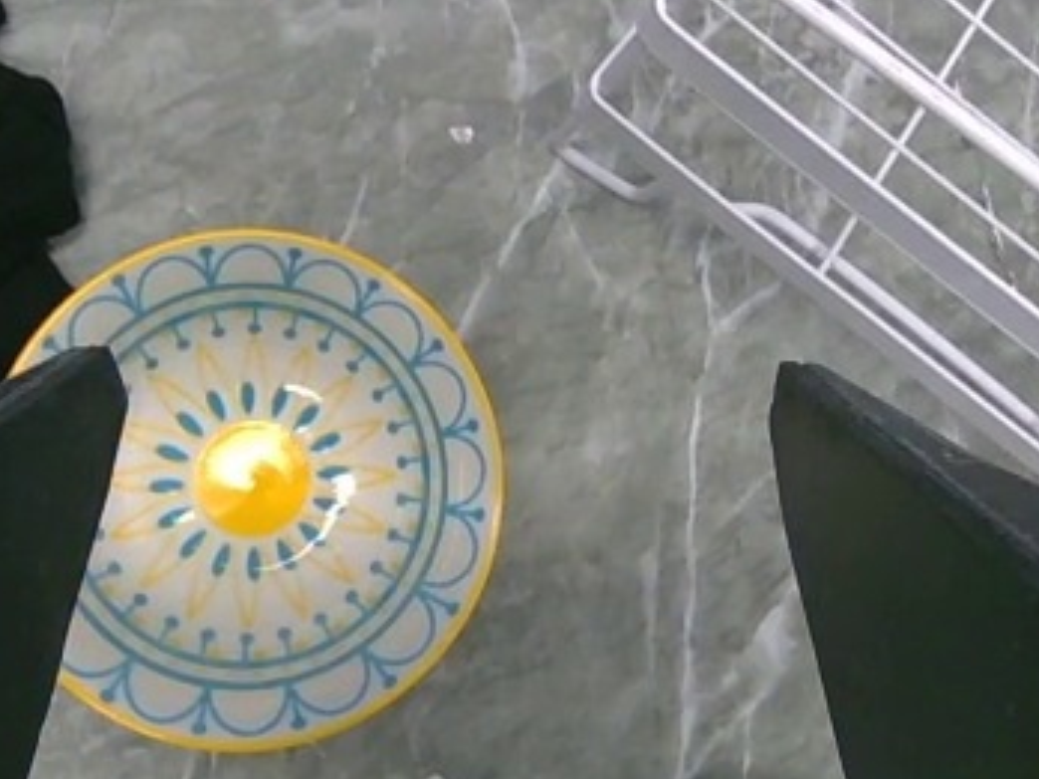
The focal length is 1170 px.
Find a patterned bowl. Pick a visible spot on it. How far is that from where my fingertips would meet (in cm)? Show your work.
Where the fingertips would meet: at (442, 382), depth ≈ 14.9 cm
Patterned bowl: at (297, 535), depth ≈ 32.0 cm
Forward = object depth − fingertip depth = 32.0 − 14.9 = 17.1 cm
Right of the fingertips ≈ -4.7 cm
Down from the fingertips ≈ 6.3 cm
Total distance = √(forward² + right² + down²) = √(17.1² + (-4.7)² + 6.3²) = 18.8 cm
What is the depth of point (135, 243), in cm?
33.9
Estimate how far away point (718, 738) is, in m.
0.342
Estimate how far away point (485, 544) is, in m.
0.287
